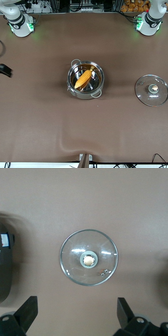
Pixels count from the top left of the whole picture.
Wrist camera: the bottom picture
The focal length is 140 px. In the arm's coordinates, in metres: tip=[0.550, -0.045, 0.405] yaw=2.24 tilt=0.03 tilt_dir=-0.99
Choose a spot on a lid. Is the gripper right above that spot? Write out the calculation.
Lid: at (72, 256)
Spot straight below the gripper: (86, 262)
Offset right in the picture ≈ -0.059 m
Offset up in the picture ≈ 0.017 m
Picture right, in the arm's axes = (cos(yaw), sin(yaw)) = (cos(2.24), sin(2.24)) = (-0.620, 0.784)
Picture up, in the arm's axes = (-sin(yaw), cos(yaw)) = (-0.784, -0.620)
Move = offset right × picture right + offset up × picture up = -0.059 × (-0.620, 0.784) + 0.017 × (-0.784, -0.620) = (0.023, -0.057) m
Goal = tip + move = (0.550, -0.045) + (0.023, -0.057) = (0.573, -0.102) m
Length of the move = √(0.023² + (-0.057)²) = 0.061 m
Lined up (within 0.02 m)? 0.061 ≥ 0.02, so no
